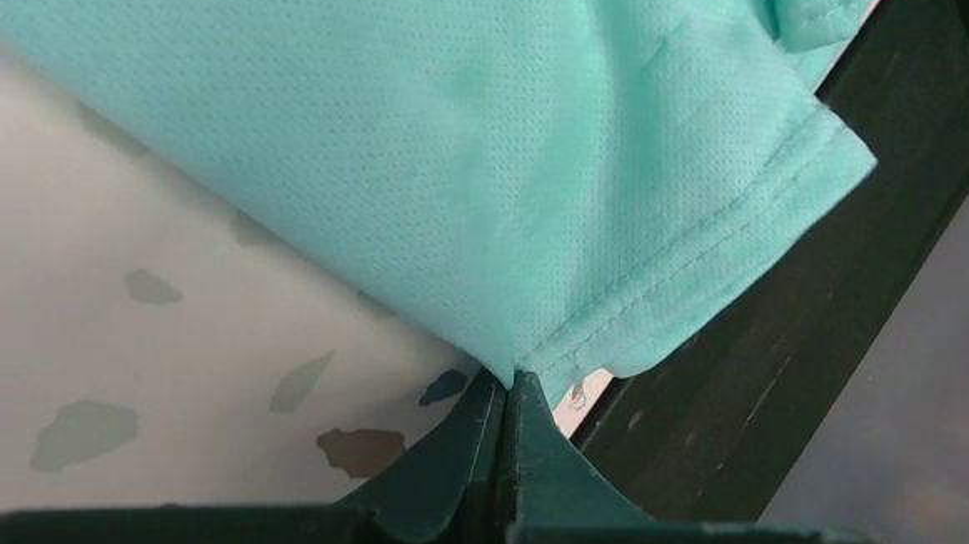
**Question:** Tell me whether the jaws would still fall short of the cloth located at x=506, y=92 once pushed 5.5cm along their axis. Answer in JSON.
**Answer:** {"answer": false}

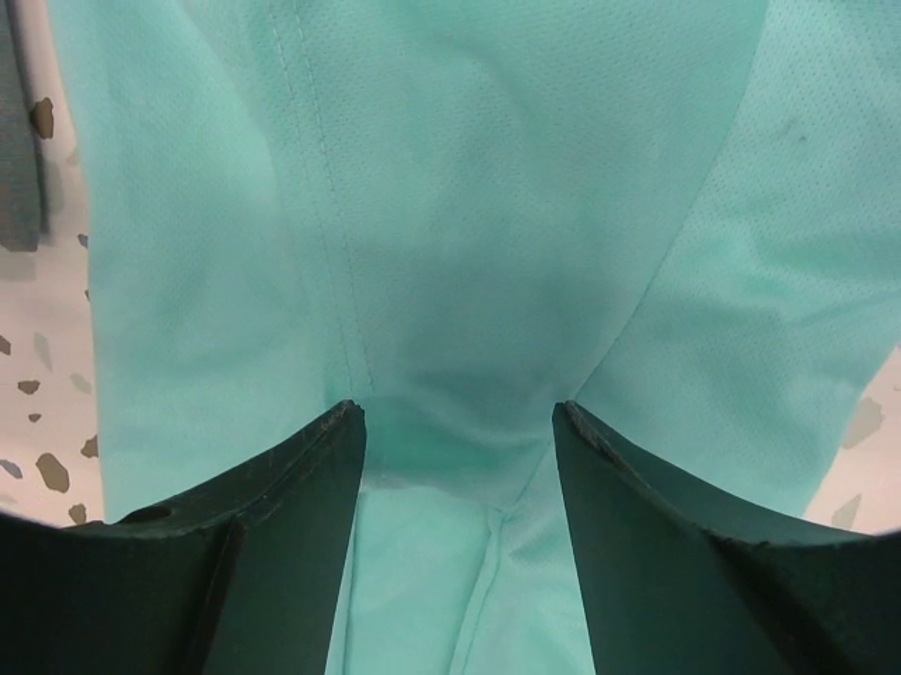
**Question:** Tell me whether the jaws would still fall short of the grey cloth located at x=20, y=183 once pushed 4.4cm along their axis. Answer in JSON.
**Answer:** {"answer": true}

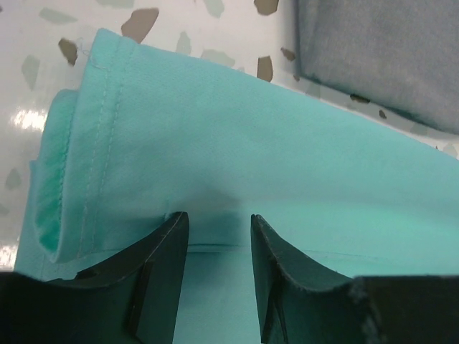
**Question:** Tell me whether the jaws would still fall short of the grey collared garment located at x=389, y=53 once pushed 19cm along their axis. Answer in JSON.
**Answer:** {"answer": false}

